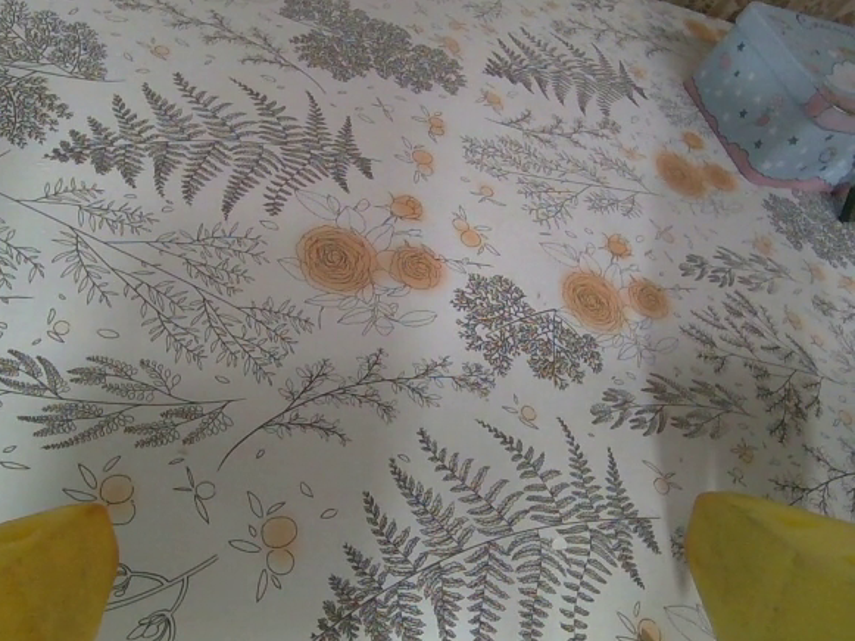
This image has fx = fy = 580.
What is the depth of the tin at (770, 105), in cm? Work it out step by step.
True span ≈ 14.1 cm
Edge pixels: (770, 6), (770, 185)
Span in the image = 185 - 6 = 179 px
Depth = focal length · true span / span in the image = 580 · 14.1 / 179 = 45.7 cm
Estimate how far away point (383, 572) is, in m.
0.210
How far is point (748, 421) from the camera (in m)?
0.312
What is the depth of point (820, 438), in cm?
32.3
